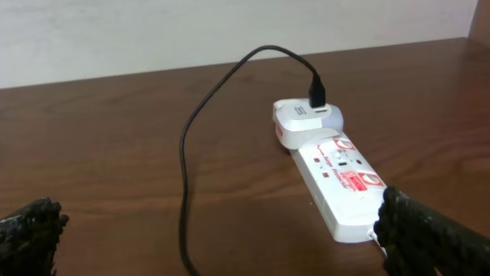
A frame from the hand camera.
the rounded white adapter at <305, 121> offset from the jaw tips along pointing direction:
9.0in
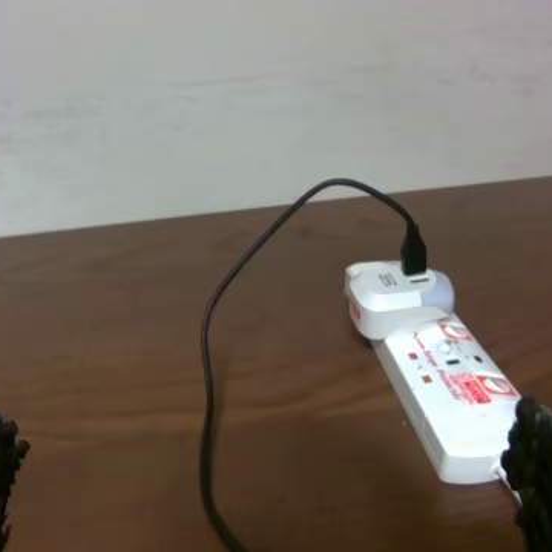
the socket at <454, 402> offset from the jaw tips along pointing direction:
6.2in
